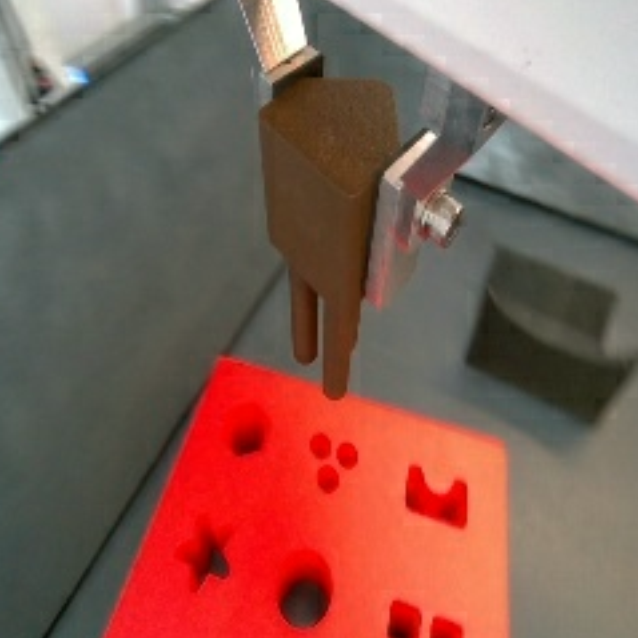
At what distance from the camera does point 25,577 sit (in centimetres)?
27.9

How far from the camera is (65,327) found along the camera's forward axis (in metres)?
0.31

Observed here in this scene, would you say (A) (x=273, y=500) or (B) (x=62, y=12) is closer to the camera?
(A) (x=273, y=500)

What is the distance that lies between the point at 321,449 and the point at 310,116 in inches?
9.08

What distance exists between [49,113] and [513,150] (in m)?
0.51

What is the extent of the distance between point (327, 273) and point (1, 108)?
1.638ft

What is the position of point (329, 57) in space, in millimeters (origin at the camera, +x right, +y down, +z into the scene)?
(14, -267, 565)

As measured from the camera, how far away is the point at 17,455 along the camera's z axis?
283 millimetres

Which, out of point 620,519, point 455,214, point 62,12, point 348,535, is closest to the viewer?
point 455,214

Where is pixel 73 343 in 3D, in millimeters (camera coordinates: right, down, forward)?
(-189, 14, 316)

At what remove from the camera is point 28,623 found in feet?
0.91

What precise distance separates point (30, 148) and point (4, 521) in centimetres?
20.4

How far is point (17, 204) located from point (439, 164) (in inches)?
12.62

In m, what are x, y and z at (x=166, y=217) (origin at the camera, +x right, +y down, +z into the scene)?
(-0.140, -0.070, 0.380)

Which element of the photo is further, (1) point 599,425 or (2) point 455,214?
(1) point 599,425

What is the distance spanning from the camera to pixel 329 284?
0.13 meters

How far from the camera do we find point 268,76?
12.6 cm

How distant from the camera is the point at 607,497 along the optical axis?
13.49 inches

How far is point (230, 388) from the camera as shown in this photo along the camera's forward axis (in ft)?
1.09

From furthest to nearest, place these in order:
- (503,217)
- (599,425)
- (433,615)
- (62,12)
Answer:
(62,12) → (503,217) → (599,425) → (433,615)

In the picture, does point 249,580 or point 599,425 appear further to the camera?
point 599,425

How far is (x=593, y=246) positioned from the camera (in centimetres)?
50.0

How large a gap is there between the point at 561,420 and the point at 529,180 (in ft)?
0.83
